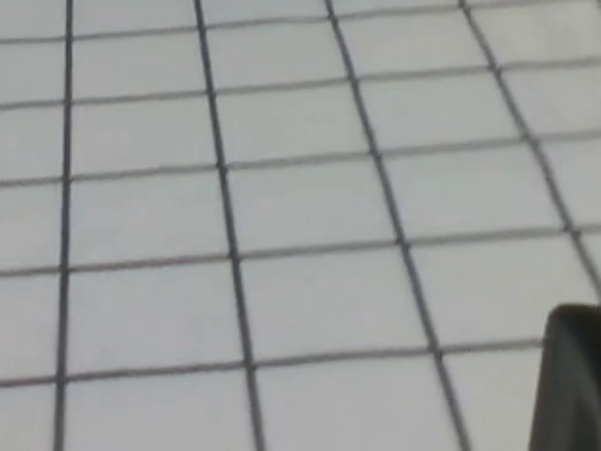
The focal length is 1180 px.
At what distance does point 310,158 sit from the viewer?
1.202 feet

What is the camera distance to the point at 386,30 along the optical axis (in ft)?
1.372

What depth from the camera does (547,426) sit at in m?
0.118

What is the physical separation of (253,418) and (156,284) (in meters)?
0.053

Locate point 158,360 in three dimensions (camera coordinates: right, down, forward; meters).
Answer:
(-0.036, 0.035, 0.305)

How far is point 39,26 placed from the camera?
42.2 cm

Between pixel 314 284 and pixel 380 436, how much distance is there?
0.171 feet

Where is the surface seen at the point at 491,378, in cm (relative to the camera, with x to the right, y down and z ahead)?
(4.7, 3.8, 30.4)

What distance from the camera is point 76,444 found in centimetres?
28.6

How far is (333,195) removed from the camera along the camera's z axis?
1.160 feet

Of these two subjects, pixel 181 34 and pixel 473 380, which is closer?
pixel 473 380

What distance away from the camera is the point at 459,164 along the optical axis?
1.196 ft

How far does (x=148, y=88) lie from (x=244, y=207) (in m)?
0.069

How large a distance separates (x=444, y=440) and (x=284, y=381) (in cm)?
4.1

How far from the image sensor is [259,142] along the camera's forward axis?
14.64 inches

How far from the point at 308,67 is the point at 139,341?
13.2 cm

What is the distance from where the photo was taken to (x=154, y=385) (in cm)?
29.9

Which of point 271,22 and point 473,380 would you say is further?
point 271,22

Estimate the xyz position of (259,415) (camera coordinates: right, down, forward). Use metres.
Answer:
(-0.010, 0.046, 0.294)

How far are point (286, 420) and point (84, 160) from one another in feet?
0.387
